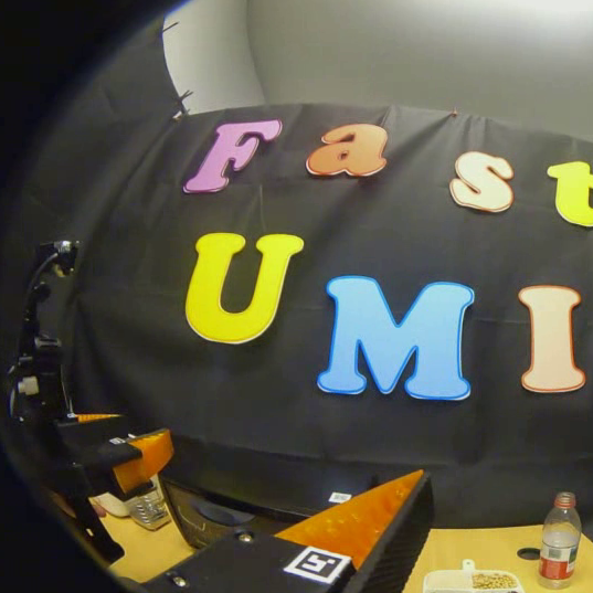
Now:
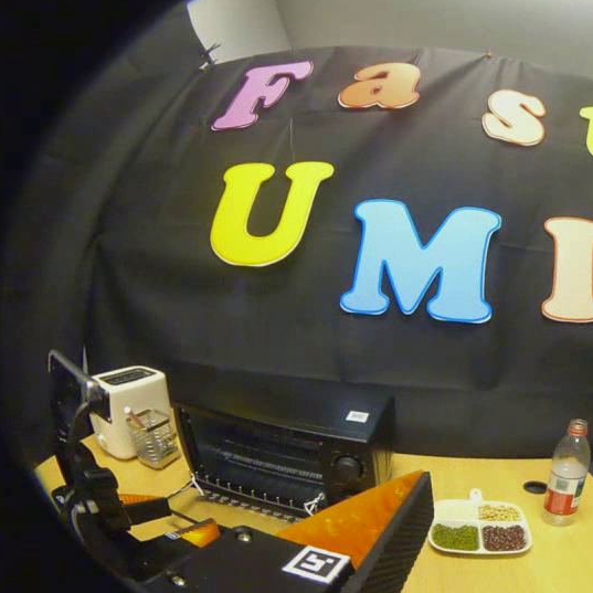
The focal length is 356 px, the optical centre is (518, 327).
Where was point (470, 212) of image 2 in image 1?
[443, 287]
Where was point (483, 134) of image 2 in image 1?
[451, 201]
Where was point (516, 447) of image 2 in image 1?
[506, 517]
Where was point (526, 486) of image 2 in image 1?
[519, 553]
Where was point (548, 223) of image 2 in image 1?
[522, 293]
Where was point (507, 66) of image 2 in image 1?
[473, 125]
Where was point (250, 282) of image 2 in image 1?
[228, 356]
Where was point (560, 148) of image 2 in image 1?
[529, 212]
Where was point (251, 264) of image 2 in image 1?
[227, 341]
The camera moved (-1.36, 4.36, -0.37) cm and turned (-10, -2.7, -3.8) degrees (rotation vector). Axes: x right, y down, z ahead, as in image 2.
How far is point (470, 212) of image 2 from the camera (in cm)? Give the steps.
In image 1: (443, 287)
Lens distortion: too large to triangulate
Depth ≈ 77.1 cm
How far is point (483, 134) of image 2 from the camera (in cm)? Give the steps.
In image 1: (451, 201)
Lens distortion: too large to triangulate
Depth ≈ 79.0 cm
